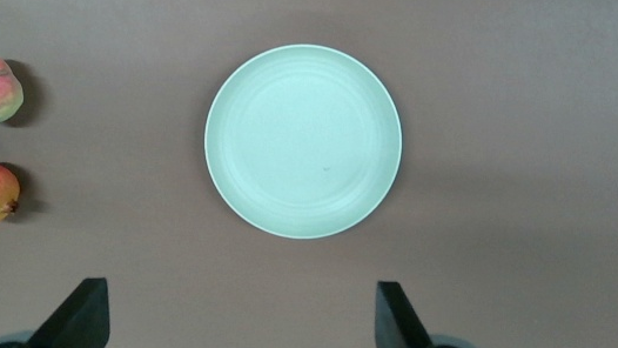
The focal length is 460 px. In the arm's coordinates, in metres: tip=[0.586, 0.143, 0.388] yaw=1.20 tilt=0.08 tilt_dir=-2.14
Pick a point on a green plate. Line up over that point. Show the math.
Green plate: at (303, 142)
Spot straight below the gripper: (288, 142)
Offset right in the image ~ 0.019 m
Offset up in the image ~ -0.001 m
Image right, in the arm's axes = (cos(yaw), sin(yaw)) = (cos(1.20), sin(1.20)) = (0.362, 0.932)
Image up, in the arm's axes = (-sin(yaw), cos(yaw)) = (-0.932, 0.362)
Move = offset right * image right + offset up * image up = 0.019 * (0.362, 0.932) + (-0.001) * (-0.932, 0.362) = (0.008, 0.017) m
New position = tip + move = (0.586, 0.143) + (0.008, 0.017) = (0.594, 0.160) m
Distance to move = sqrt(0.008**2 + 0.017**2) = 0.019 m
Lined up before the move (within 0.02 m)? 0.019 < 0.02, so yes
